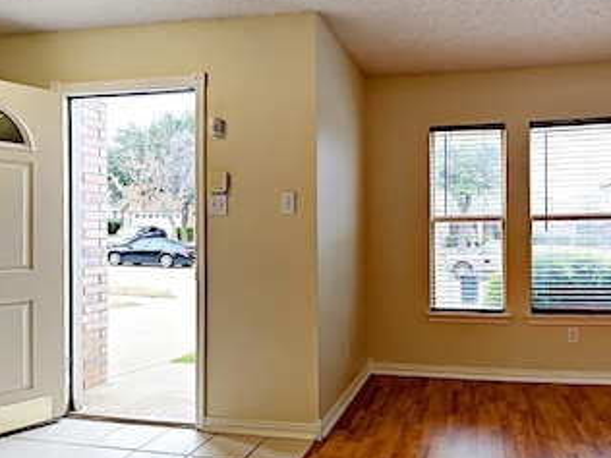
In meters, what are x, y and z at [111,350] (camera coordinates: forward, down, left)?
(5.64, 1.31, 1.96)

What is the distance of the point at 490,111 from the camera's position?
395 centimetres

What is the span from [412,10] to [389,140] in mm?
1363

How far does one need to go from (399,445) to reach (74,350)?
91.1 inches

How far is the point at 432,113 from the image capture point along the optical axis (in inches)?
162

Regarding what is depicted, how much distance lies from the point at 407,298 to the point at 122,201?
8293 millimetres

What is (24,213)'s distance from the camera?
3.48 meters

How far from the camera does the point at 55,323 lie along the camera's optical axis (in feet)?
11.6

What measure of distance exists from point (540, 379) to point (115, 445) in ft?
10.0

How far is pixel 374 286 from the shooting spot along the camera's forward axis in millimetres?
4244

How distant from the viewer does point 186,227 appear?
9695 mm

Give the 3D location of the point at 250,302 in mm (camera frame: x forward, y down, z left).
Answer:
(3136, 463, 297)

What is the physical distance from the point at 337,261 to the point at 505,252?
1.49 m

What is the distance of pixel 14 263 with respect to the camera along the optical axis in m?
3.42

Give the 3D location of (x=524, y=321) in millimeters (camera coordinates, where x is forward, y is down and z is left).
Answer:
(3749, 762, -1816)

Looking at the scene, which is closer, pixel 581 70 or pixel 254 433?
pixel 254 433

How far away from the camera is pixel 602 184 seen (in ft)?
11.8

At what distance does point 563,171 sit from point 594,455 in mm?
2244

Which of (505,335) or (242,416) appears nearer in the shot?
(242,416)

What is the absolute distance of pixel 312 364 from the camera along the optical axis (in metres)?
2.99

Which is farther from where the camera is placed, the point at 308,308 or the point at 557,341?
the point at 557,341
